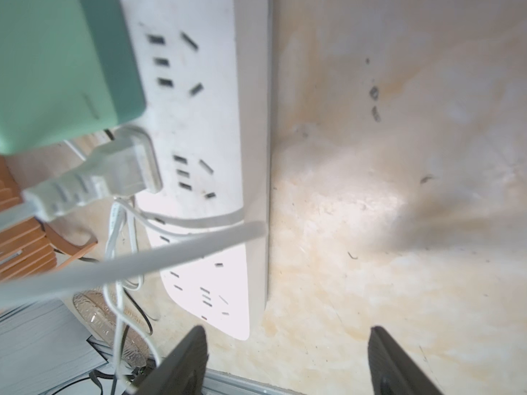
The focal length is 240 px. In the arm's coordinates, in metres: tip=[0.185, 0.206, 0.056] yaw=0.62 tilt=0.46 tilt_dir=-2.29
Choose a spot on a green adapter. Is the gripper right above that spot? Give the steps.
Green adapter: pixel (43, 83)
Going straight down, the gripper lands at: (326, 247)
Offset right in the picture ~ -0.067 m
Offset up in the picture ~ 0.080 m
Picture right, in the arm's axes = (cos(yaw), sin(yaw)) = (cos(0.62), sin(0.62)) = (0.814, 0.581)
Picture up, in the arm's axes = (-sin(yaw), cos(yaw)) = (-0.581, 0.814)
Move = offset right * picture right + offset up * picture up = -0.067 * (0.814, 0.581) + 0.080 * (-0.581, 0.814) = (-0.101, 0.026) m
Goal = tip + move = (0.185, 0.206) + (-0.101, 0.026) = (0.084, 0.232) m
Distance to move = sqrt((-0.101)**2 + 0.026**2) = 0.104 m
Lined up (within 0.02 m)? 0.104 >= 0.02, so no
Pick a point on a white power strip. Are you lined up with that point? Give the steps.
White power strip: pixel (197, 9)
Going straight down, the gripper lands at: (326, 247)
Offset right in the picture ~ -0.036 m
Offset up in the picture ~ 0.096 m
Picture right, in the arm's axes = (cos(yaw), sin(yaw)) = (cos(0.62), sin(0.62)) = (0.814, 0.581)
Picture up, in the arm's axes = (-sin(yaw), cos(yaw)) = (-0.581, 0.814)
Move = offset right * picture right + offset up * picture up = -0.036 * (0.814, 0.581) + 0.096 * (-0.581, 0.814) = (-0.085, 0.057) m
Goal = tip + move = (0.185, 0.206) + (-0.085, 0.057) = (0.100, 0.263) m
Distance to move = sqrt((-0.085)**2 + 0.057**2) = 0.102 m
Lined up (within 0.02 m)? 0.102 >= 0.02, so no
